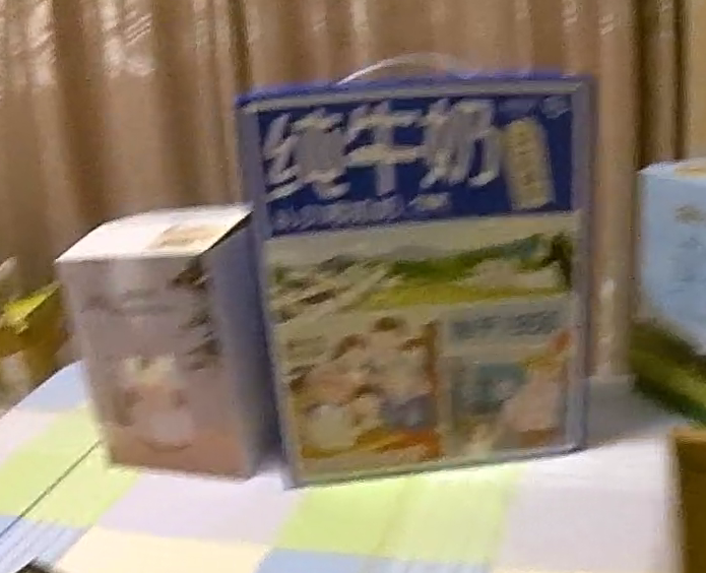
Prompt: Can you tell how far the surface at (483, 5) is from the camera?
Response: roughly 139 centimetres

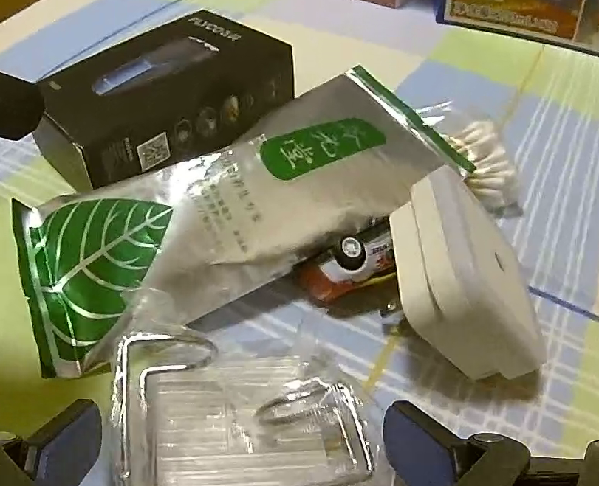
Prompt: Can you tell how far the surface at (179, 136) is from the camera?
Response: roughly 26 centimetres

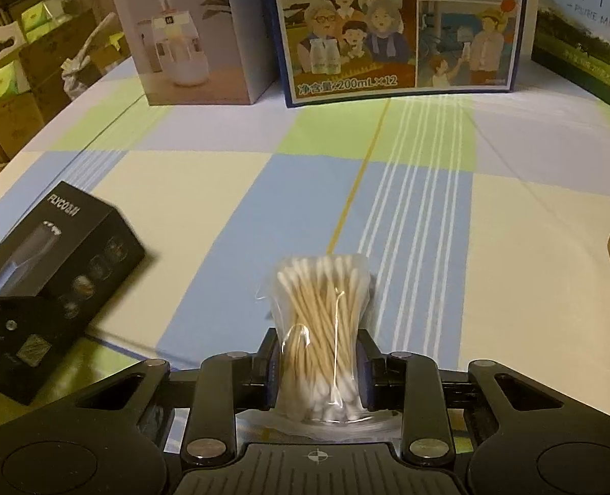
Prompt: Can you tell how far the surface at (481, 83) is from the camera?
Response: roughly 30 centimetres

